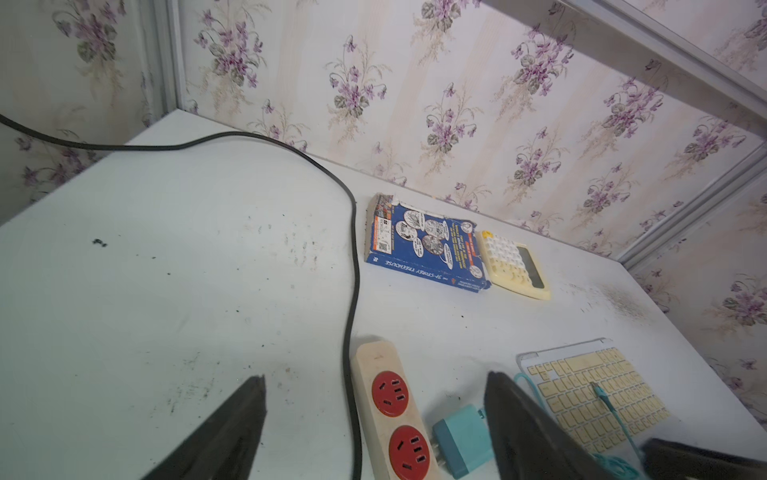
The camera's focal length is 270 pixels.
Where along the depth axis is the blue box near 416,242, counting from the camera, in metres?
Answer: 0.423 m
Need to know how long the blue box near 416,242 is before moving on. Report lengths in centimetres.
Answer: 19.9 cm
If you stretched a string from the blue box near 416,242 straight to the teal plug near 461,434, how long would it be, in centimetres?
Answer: 24.0 cm
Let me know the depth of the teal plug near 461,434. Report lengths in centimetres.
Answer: 24.5 cm
